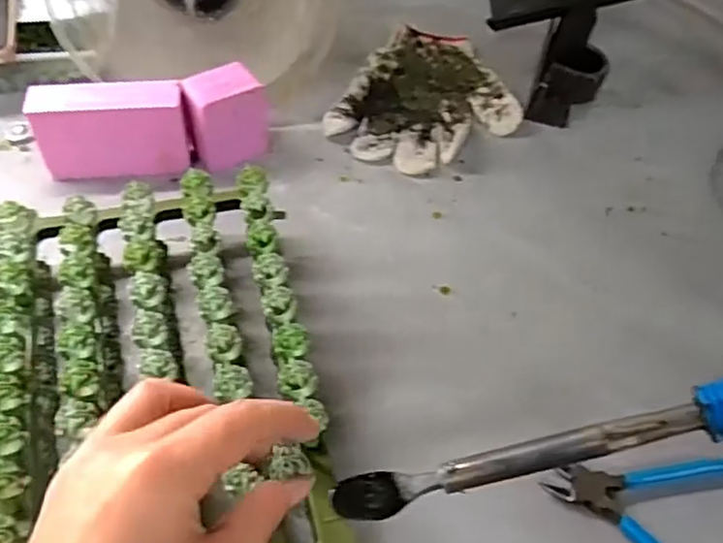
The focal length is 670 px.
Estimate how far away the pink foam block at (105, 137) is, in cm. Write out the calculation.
Opposite edges: (32, 134), (185, 125)
Physical size ≈ 11.8 cm
Size in the image = sqrt((185 - 32)^2 + (134 - 125)^2) = 153 px
Depth = focal length * physical size / size in the image = 670 * 11.8 / 153 = 51.7 cm
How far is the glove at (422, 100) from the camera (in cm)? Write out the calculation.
Opposite edges: (357, 160), (480, 59)
Physical size ≈ 14.5 cm
Size in the image = sqrt((480 - 357)^2 + (160 - 59)^2) = 159 px
Depth = focal length * physical size / size in the image = 670 * 14.5 / 159 = 61.1 cm
